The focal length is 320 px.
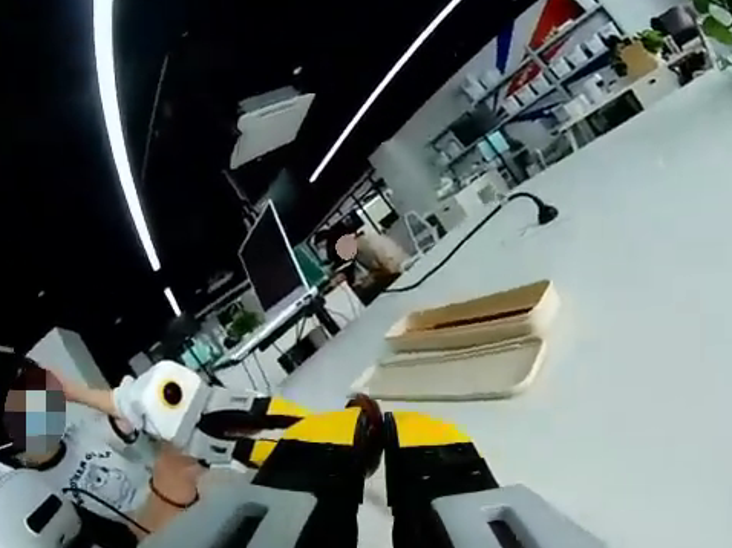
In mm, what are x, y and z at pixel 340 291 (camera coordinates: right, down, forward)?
(-173, 120, 2202)

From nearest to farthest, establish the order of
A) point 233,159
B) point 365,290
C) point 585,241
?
point 585,241
point 365,290
point 233,159

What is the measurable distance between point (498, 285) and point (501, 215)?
1.426 feet

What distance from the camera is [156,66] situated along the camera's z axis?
177.6 centimetres

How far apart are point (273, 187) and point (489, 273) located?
184.7 cm

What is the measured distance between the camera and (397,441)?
0.283ft

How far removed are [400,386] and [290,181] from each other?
6.263 ft

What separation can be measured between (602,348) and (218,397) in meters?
0.324

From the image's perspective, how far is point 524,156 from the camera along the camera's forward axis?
3709 millimetres

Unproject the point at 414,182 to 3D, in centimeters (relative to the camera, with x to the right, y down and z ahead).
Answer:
(83.1, -158.0, 541.0)

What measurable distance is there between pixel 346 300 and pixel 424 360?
1899mm

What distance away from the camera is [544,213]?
0.428 meters

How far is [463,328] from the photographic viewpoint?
0.276m

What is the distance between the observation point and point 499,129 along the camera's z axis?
3409 mm

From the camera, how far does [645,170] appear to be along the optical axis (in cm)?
29.5

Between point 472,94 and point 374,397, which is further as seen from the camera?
point 472,94

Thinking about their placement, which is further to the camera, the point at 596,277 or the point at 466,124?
the point at 466,124

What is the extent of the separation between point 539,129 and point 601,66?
1381 mm

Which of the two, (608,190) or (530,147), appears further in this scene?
(530,147)

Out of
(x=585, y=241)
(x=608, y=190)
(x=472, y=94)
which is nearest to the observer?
(x=585, y=241)

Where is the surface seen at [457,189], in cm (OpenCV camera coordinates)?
(125.9, -117.6, 424.8)

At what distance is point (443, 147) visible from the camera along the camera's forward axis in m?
5.004

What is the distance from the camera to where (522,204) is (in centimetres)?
68.0
